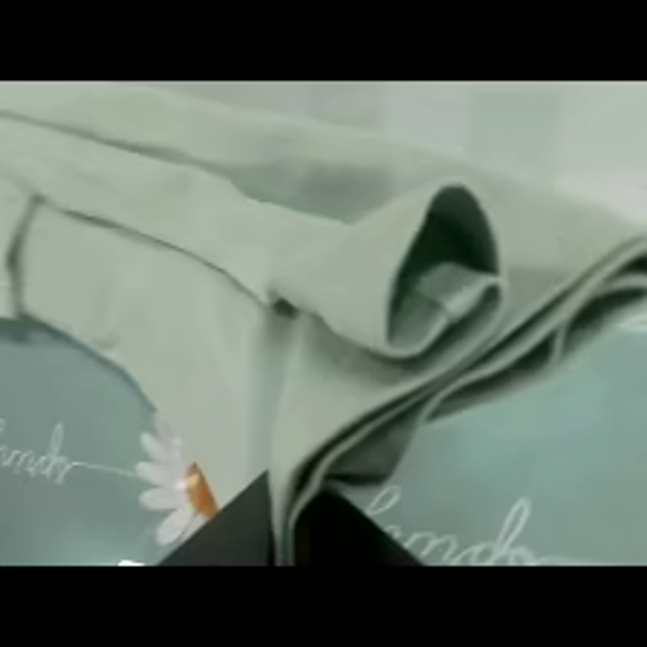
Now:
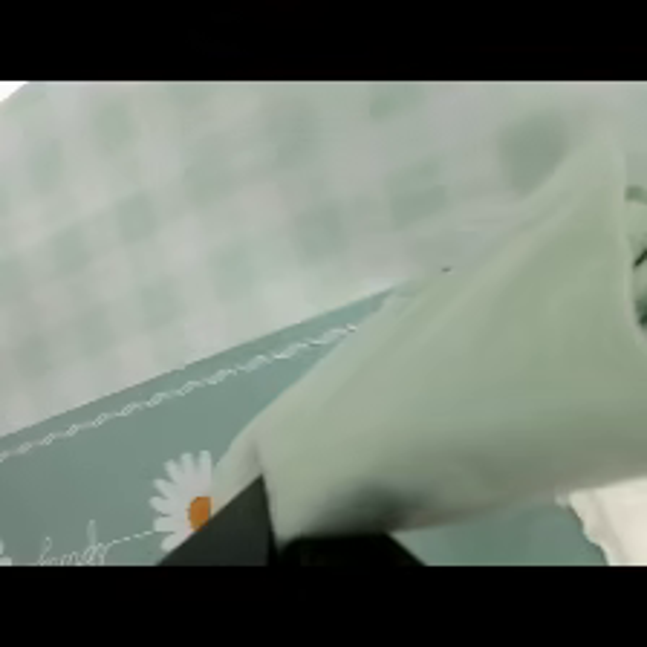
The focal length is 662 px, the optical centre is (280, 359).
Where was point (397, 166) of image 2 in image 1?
out of view
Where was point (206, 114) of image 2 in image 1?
out of view
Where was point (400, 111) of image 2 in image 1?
out of view
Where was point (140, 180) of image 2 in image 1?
out of view
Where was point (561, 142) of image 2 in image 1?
out of view
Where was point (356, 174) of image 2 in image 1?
out of view
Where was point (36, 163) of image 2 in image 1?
out of view
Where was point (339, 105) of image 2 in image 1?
out of view
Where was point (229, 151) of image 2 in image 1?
out of view
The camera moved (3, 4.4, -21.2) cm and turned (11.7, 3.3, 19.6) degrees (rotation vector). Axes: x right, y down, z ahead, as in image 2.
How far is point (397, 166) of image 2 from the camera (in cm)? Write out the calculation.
In image 1: out of view, so can't triangulate
Estimated depth ≈ 48.7 cm
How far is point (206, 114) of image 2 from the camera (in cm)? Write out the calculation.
In image 1: out of view, so can't triangulate
Estimated depth ≈ 54.2 cm
